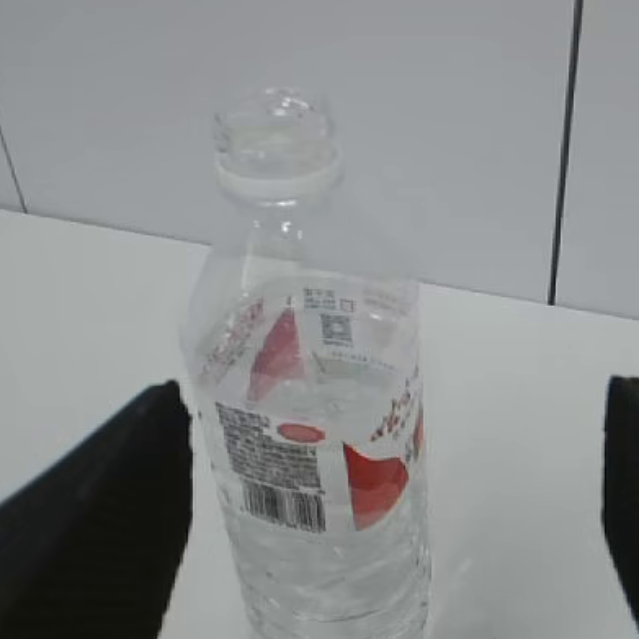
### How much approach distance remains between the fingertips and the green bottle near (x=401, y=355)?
This image doesn't seem to have a green bottle in it.

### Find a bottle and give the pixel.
(x=308, y=411)

